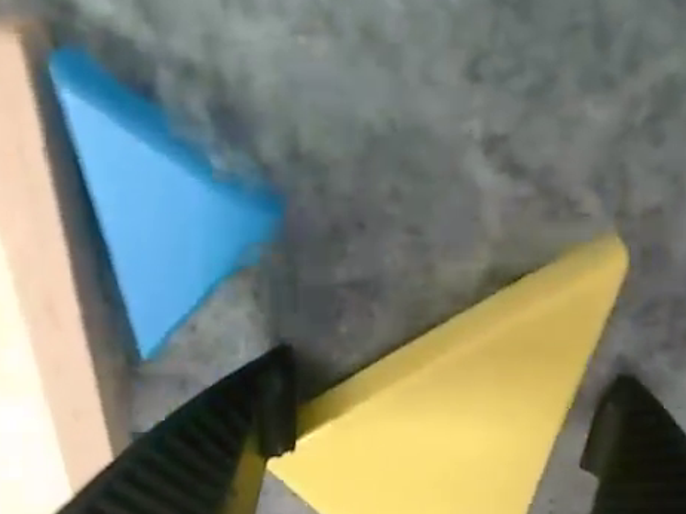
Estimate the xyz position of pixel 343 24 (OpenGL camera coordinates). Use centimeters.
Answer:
(0.0, 3.0, -8.6)

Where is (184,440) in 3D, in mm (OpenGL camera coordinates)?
(-23, -26, -96)

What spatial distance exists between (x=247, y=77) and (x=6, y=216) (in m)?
0.038

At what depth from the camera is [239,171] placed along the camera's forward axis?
95 mm

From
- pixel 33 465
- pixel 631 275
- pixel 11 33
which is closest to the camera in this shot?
pixel 11 33

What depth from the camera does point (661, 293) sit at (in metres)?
0.105

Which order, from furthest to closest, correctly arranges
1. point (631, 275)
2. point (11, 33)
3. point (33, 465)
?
point (33, 465) → point (631, 275) → point (11, 33)

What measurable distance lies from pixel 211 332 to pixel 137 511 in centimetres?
3.5

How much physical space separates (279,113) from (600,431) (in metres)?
0.069

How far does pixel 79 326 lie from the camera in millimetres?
101

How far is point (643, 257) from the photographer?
102mm

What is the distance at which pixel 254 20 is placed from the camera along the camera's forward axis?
0.086 m

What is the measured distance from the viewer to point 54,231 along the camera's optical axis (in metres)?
0.093

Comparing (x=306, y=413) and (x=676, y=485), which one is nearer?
(x=676, y=485)

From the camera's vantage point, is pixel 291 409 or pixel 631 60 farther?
pixel 291 409

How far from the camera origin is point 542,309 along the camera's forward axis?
98 mm

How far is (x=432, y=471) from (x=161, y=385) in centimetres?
5.0

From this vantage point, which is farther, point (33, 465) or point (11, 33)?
point (33, 465)

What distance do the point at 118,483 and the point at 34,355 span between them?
0.028m

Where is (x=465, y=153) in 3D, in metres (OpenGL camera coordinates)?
(0.017, 0.014, -0.095)

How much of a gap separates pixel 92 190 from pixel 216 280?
20 millimetres

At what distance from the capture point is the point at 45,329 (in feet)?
0.334

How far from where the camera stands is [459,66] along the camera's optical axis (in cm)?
8.9
